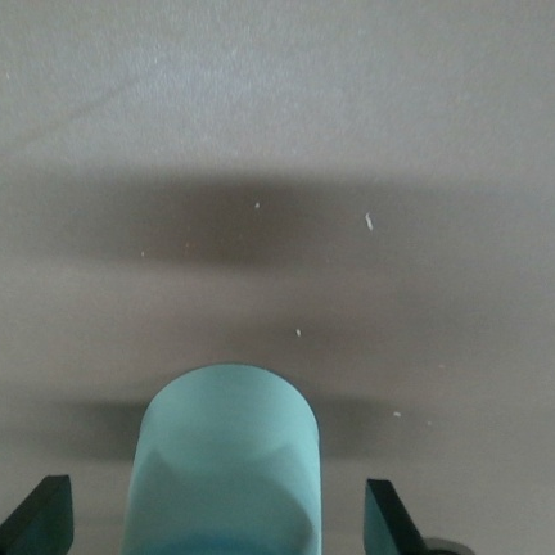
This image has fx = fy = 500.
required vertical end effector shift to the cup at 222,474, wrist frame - 15 millimeters up
